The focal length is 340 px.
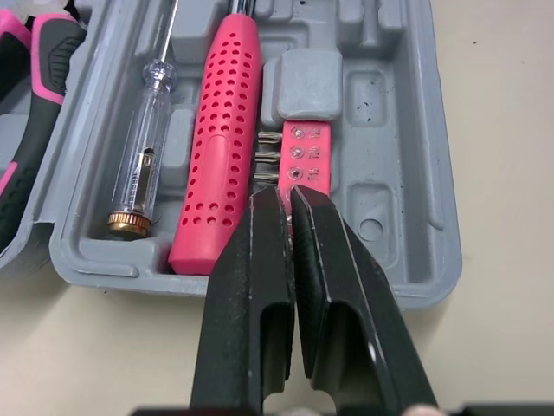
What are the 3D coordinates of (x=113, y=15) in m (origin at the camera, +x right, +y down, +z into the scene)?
(-0.066, -0.078, 0.135)

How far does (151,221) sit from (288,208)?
0.047 m

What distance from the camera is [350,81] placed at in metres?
0.128

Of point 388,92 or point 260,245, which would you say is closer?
point 260,245

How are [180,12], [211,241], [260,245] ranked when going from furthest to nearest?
[180,12], [211,241], [260,245]

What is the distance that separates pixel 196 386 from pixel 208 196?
5.8 centimetres

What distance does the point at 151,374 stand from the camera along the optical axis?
0.316ft

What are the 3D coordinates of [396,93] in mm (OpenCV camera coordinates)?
(43, -41, 121)

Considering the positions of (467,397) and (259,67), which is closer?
(467,397)

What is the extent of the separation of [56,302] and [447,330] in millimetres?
120

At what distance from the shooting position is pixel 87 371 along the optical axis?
0.327 feet

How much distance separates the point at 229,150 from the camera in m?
0.107

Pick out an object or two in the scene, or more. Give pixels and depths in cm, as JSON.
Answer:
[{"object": "pink bit holder", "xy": [310, 160], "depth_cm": 10.4}, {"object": "pink handle", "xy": [216, 156], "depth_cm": 10.5}]

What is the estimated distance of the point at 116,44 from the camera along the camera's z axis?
127 millimetres

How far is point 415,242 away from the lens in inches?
3.80

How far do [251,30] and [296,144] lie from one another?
0.052 metres

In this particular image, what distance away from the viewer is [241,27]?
0.123 meters

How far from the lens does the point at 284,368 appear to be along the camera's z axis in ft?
0.215
